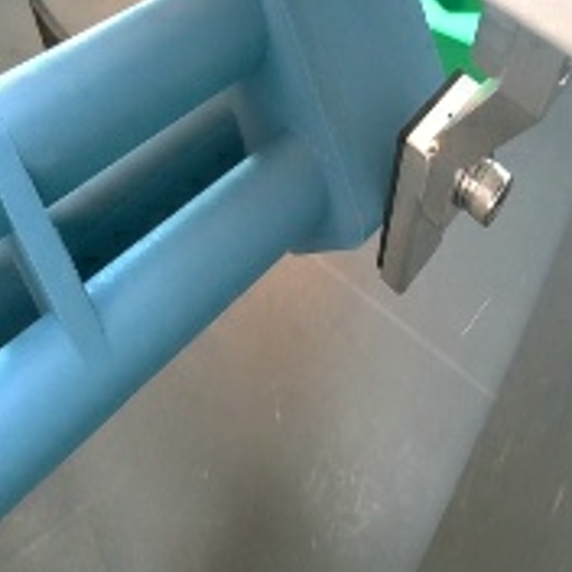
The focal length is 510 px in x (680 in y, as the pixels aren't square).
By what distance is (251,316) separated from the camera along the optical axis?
0.299 m

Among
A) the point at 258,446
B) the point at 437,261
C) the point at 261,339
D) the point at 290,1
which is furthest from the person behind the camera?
the point at 437,261

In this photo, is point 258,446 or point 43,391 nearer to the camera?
point 43,391

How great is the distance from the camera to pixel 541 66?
9.2 cm

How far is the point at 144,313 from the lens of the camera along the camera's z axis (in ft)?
0.332

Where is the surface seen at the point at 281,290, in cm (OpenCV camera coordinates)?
(-0.3, 0.2, 30.7)

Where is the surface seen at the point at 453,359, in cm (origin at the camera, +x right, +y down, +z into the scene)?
(9.4, 3.1, 28.7)

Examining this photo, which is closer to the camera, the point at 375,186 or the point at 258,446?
the point at 375,186

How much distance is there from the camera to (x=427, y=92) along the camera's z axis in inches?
5.55

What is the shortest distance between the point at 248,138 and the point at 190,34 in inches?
1.34

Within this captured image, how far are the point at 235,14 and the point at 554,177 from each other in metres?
0.307

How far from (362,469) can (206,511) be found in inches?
3.12

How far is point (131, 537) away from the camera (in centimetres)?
24.6

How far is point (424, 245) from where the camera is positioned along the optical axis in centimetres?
12.7

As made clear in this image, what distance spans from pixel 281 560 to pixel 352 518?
0.123ft

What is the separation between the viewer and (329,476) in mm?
258

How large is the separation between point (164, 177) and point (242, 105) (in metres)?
0.025

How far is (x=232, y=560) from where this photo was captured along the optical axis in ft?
0.791

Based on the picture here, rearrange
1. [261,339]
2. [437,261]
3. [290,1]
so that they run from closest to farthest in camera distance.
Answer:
[290,1] < [261,339] < [437,261]

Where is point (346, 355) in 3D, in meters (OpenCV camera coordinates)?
(0.034, 0.029, 0.288)

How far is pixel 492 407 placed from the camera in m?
0.264

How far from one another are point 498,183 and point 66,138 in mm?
91

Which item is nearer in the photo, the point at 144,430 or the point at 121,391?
the point at 121,391
